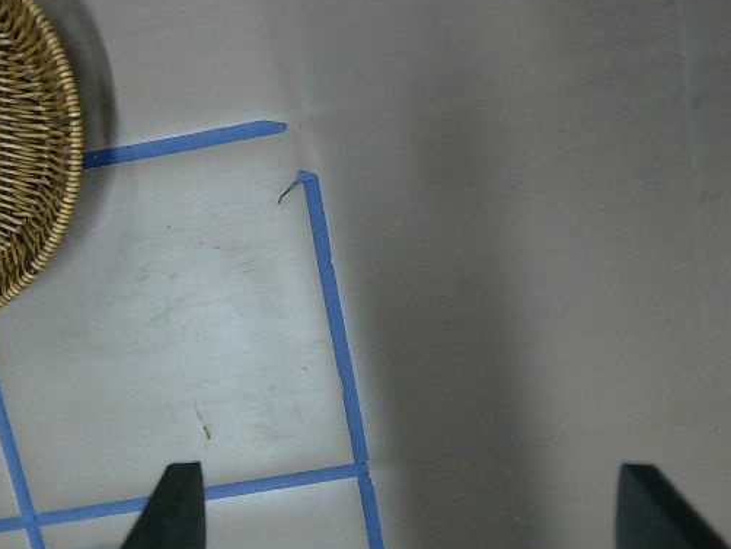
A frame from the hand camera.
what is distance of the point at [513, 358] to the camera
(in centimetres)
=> 45.2cm
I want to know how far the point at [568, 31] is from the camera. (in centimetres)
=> 41.2cm
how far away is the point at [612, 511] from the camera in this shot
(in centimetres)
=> 47.5cm
